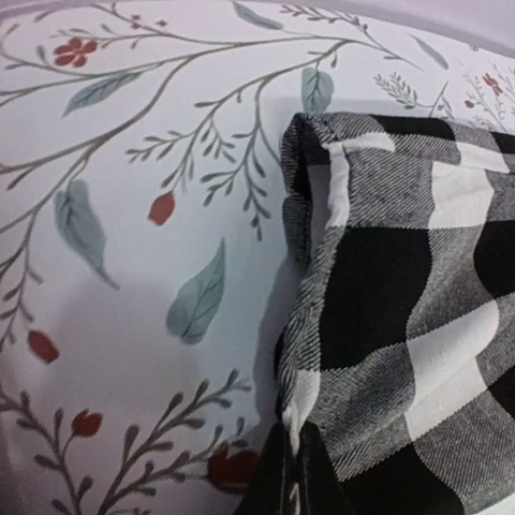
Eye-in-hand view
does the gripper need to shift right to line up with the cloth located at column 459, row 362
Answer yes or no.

yes

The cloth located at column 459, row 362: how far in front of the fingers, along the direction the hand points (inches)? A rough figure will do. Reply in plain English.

Looking down the gripper's axis, the fingertips are behind the cloth located at column 459, row 362 by 1 inch.

